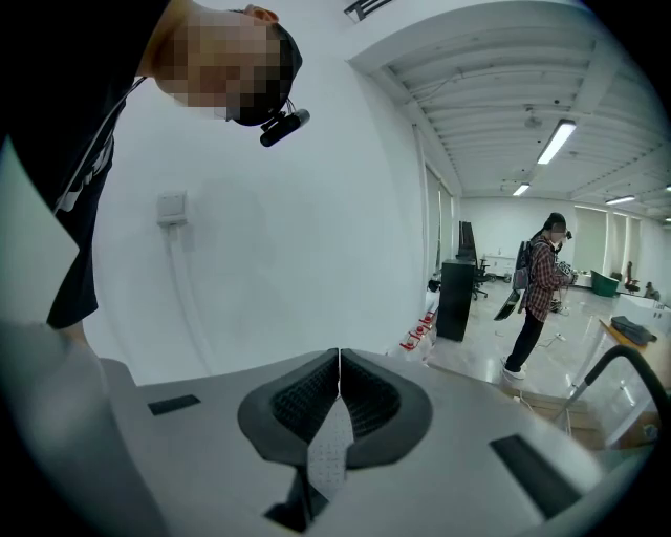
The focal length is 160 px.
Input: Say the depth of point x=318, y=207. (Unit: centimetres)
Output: 61.8 cm
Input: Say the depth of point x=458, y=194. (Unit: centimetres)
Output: 385.2 cm
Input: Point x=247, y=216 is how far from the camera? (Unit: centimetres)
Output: 43.9 cm
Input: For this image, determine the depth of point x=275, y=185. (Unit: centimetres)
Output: 48.1 cm
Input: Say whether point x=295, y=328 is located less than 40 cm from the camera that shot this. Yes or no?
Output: No
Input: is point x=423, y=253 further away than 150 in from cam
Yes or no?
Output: No
